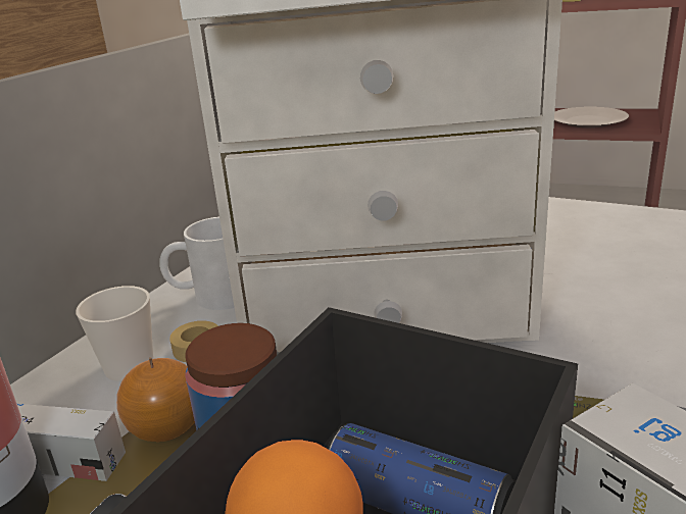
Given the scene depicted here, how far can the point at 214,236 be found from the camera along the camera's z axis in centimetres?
84.3

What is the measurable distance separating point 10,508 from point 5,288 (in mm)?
441

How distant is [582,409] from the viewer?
563 millimetres

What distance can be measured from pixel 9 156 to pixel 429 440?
64.1cm

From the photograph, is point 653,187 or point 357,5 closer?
point 357,5

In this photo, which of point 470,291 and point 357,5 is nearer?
point 357,5

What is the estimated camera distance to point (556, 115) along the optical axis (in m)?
1.743

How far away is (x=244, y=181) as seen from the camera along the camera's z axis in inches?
23.95

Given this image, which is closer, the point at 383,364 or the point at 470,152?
the point at 383,364

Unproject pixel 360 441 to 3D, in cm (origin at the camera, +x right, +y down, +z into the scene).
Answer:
(1.3, 13.9, 49.6)

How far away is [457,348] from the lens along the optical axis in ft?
1.638

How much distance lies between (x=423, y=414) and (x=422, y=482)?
87 millimetres

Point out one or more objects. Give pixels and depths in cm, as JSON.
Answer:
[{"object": "mug", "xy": [203, 264], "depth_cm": 78.3}, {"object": "can", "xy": [418, 475], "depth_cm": 46.6}, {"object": "cup", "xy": [120, 333], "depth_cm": 65.3}]

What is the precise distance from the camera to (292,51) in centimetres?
55.9

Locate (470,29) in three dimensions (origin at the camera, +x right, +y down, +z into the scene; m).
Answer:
(0.106, -0.190, 0.554)

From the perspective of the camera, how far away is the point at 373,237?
636 millimetres

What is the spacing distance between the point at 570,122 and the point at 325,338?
4.488 ft

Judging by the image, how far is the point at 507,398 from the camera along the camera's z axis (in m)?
0.496
